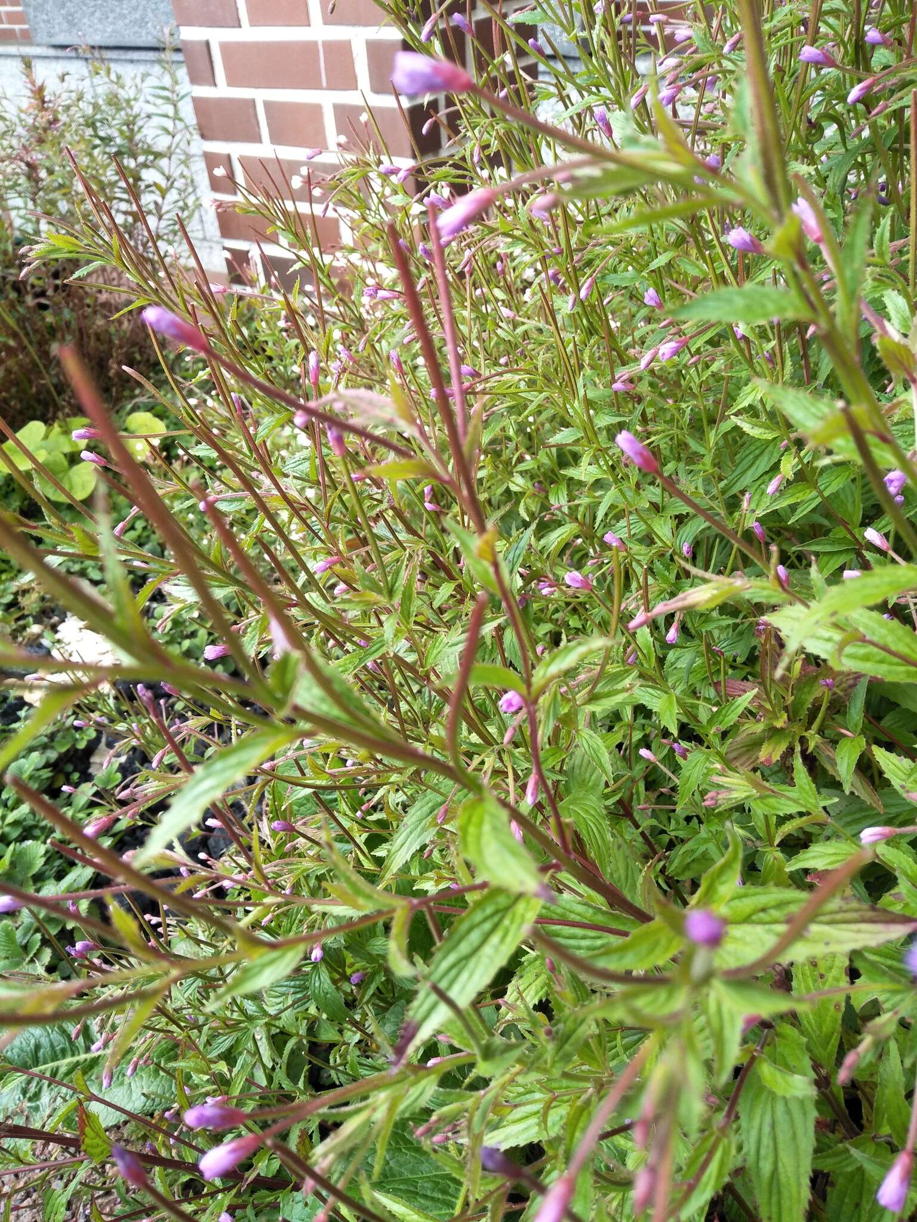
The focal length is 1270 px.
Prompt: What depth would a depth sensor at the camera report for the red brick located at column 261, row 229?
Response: 1.71 m

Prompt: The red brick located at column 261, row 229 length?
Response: 0.17 m

